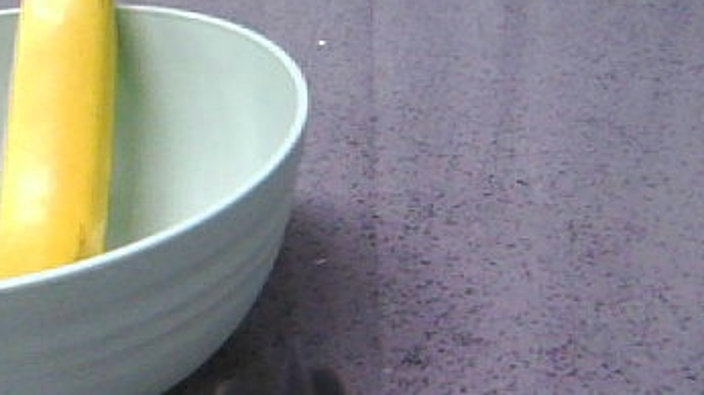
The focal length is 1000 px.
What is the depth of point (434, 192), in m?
0.453
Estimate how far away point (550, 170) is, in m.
0.464
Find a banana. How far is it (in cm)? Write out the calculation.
Location: (55, 123)
Endpoints: (9, 106), (114, 121)
Size in the image = sqrt((114 - 9)^2 + (121 - 106)^2) = 106 px
Physical size: about 3.8 cm
Depth = focal length * physical size / size in the image = 1000 * 3.8 / 106 = 35.8 cm
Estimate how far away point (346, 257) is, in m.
0.414
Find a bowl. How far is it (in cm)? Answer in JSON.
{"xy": [5, 363], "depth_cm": 25.9}
